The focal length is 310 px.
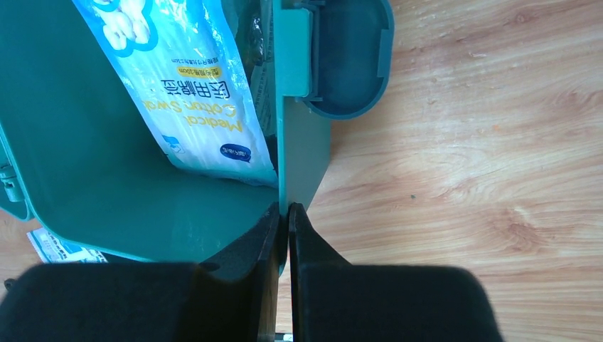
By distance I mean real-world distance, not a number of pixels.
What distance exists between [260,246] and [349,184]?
0.17 meters

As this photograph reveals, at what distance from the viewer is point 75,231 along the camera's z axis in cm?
18.1

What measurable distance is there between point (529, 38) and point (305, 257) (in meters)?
0.19

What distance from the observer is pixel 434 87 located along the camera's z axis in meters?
0.20

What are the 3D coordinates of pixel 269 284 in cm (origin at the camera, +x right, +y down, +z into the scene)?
(-0.8, 3.0, 8.0)

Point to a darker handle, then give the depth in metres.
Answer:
(348, 57), 0.111 metres

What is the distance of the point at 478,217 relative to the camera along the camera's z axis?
8.97 inches

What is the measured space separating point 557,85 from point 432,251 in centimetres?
14.3

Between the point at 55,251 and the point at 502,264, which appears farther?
the point at 55,251

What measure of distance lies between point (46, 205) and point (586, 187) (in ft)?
1.12

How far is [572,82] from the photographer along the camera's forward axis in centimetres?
18.0

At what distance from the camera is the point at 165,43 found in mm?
153

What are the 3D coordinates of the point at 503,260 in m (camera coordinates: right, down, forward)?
(0.159, 0.070, 0.234)

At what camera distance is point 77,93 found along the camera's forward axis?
7.78 inches

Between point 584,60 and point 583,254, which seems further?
point 583,254

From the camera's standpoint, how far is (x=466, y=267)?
24.6 cm

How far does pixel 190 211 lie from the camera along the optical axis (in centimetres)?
20.1

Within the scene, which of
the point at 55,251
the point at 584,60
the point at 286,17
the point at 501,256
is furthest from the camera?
the point at 55,251
